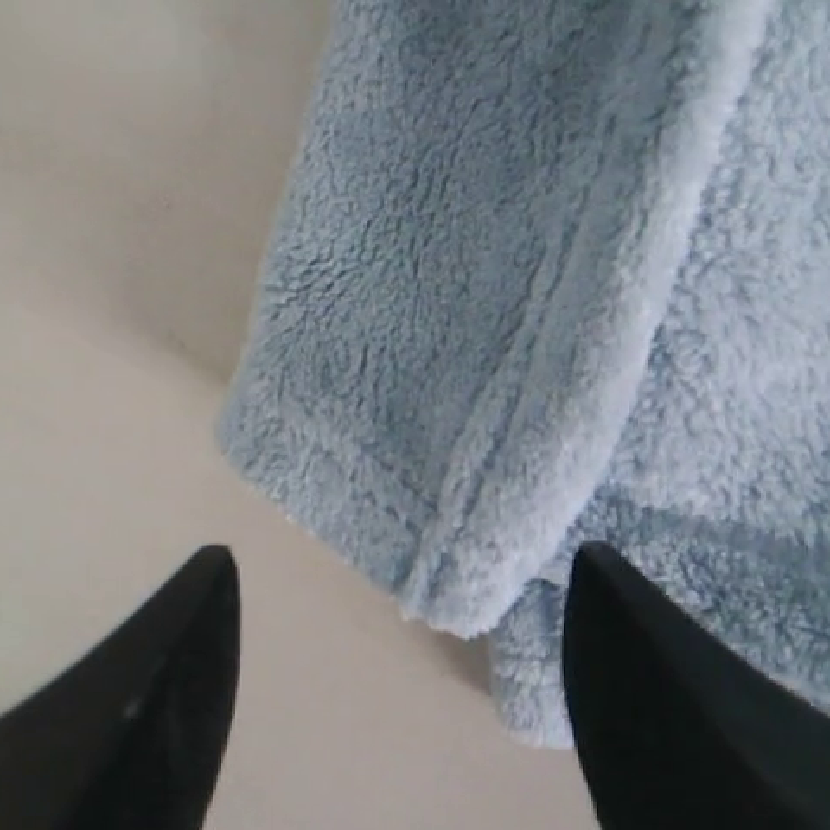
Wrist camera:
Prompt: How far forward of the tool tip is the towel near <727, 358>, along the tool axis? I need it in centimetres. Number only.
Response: 3.4

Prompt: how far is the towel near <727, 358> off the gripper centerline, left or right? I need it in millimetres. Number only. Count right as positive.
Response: 55

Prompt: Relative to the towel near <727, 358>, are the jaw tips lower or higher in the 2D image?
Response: lower

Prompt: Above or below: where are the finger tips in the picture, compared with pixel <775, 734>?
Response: above

